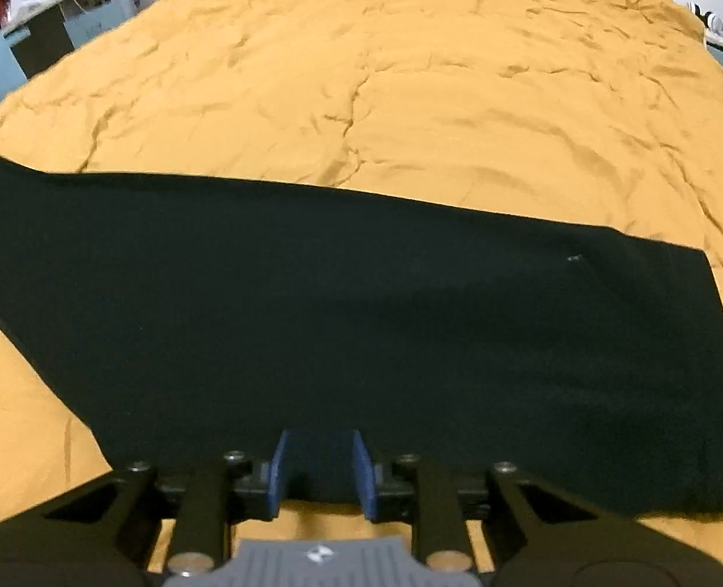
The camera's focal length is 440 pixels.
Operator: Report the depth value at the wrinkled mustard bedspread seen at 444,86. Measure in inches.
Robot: 18.0
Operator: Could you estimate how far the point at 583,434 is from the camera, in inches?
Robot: 7.1
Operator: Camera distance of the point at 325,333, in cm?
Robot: 23.7
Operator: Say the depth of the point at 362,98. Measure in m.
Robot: 0.454
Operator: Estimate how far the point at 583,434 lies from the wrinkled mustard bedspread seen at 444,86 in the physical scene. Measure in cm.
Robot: 40.9
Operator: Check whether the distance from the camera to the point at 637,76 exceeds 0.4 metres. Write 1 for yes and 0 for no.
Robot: 1
